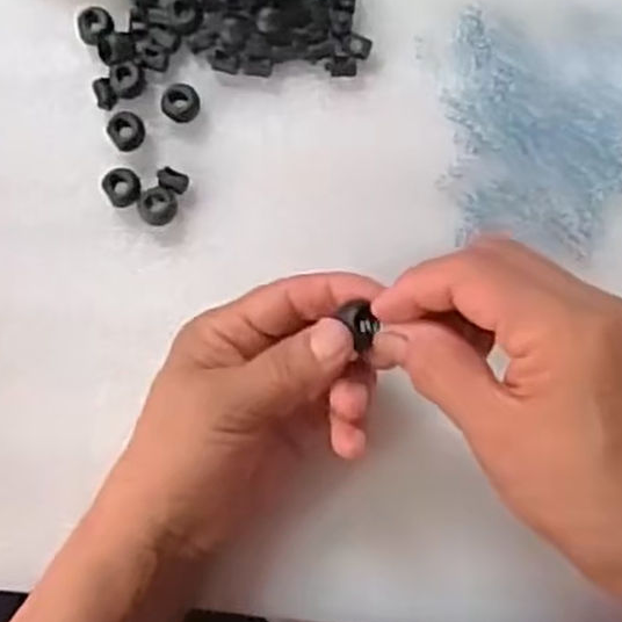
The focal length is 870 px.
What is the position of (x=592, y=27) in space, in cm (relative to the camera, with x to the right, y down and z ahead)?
(12.7, -12.9, 40.4)

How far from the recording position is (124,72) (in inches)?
15.59

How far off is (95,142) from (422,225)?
0.510ft

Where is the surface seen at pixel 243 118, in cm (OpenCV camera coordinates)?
(-3.2, -9.0, 40.2)

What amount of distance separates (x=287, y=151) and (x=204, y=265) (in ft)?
0.215

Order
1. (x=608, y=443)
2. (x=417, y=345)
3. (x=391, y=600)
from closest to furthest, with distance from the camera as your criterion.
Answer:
(x=608, y=443) → (x=417, y=345) → (x=391, y=600)

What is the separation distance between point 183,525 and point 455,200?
0.184 m

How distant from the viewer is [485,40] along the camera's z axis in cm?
40.3

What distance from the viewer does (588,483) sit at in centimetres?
26.6

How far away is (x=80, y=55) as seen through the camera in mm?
401

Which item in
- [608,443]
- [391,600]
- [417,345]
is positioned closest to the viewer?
[608,443]

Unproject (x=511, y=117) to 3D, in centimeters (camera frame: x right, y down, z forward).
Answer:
(8.9, -8.7, 39.5)

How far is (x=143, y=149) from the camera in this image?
39.7cm

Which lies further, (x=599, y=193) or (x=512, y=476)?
(x=599, y=193)

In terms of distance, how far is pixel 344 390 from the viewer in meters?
0.327

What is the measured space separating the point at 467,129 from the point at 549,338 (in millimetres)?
157

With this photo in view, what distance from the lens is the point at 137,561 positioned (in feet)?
1.081

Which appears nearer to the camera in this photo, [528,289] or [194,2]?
[528,289]

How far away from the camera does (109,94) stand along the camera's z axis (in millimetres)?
397

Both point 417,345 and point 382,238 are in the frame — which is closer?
point 417,345

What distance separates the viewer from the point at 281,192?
1.311 feet

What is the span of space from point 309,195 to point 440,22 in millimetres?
100

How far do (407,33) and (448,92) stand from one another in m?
0.034
